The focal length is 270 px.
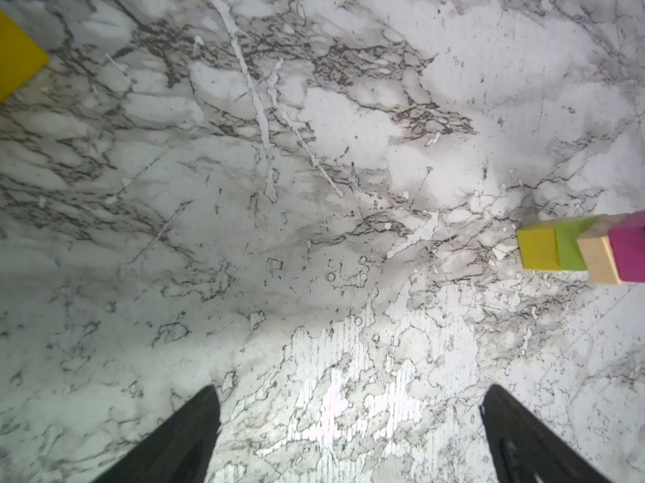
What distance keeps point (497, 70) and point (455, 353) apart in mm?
202

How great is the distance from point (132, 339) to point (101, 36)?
13.3 cm

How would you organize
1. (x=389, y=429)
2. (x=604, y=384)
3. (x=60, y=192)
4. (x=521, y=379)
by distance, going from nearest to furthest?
(x=60, y=192) → (x=389, y=429) → (x=521, y=379) → (x=604, y=384)

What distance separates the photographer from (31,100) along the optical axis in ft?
0.436

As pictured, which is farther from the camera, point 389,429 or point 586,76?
point 586,76

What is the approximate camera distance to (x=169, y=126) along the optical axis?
0.474ft

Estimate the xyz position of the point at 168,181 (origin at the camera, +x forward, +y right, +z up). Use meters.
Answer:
(0.143, -0.075, 0.027)

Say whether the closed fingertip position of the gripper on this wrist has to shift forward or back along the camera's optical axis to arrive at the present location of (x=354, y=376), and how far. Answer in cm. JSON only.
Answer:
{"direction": "forward", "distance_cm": 6.8}

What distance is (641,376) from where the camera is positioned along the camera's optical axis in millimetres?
227

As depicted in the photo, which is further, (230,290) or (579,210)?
(579,210)

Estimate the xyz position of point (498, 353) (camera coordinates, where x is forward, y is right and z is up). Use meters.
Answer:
(0.186, 0.131, -0.078)

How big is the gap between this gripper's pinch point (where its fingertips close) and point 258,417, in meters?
0.078

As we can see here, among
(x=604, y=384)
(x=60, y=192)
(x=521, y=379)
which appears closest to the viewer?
(x=60, y=192)

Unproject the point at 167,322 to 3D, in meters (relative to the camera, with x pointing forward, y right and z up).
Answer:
(0.140, -0.074, -0.037)

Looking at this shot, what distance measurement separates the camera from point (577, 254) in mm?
155

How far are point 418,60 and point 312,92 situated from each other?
0.081 meters

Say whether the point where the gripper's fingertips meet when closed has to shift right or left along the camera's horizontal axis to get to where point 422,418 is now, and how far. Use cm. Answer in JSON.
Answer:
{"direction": "right", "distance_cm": 5.7}

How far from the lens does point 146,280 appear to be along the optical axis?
13.9 centimetres

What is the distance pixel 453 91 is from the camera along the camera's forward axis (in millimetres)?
187

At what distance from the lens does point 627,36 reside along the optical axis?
9.45 inches

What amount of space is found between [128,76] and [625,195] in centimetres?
39.3

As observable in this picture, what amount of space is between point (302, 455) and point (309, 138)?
16.9 centimetres

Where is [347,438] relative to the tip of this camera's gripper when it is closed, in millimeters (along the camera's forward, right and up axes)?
(65, 6, -57)

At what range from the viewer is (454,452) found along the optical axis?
0.571 ft

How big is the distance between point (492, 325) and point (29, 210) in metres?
0.266

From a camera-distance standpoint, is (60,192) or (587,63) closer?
(60,192)

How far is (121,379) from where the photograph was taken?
134 mm
